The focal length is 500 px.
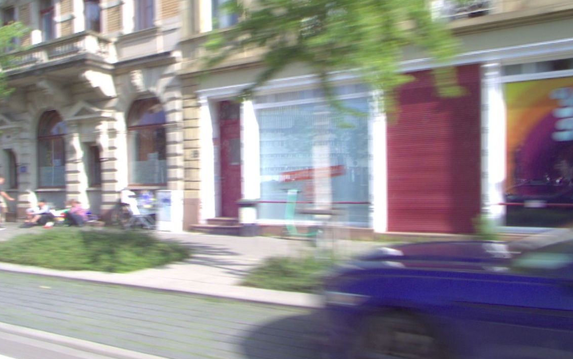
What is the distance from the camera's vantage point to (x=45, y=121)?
57.9 feet

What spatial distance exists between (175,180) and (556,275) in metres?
11.9

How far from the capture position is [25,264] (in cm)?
870

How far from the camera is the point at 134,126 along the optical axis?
15200mm

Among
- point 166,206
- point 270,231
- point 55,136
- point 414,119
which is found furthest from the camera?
point 55,136

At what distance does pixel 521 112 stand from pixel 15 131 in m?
16.0

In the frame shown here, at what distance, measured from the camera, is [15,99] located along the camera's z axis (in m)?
16.7

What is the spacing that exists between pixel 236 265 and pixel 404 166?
15.6 ft

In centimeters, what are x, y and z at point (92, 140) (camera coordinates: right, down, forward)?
(-631, -123, 1562)

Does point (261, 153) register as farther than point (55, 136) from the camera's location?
No

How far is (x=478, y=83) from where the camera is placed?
418 inches

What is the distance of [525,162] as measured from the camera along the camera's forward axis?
10.3m

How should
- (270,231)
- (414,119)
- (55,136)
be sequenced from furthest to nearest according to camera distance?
(55,136), (270,231), (414,119)

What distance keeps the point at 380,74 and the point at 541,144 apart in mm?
4753

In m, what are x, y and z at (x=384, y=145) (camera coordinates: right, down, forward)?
(2.18, -0.73, 11.48)

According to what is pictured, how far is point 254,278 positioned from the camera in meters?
7.17

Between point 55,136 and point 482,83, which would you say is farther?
point 55,136

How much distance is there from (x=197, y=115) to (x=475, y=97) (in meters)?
7.03

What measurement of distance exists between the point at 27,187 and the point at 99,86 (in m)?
5.44

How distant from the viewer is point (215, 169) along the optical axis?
46.1ft

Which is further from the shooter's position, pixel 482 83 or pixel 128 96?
pixel 128 96

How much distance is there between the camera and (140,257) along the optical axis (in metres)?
8.38

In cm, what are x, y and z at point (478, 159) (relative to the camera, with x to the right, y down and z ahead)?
(390, -38, 1061)
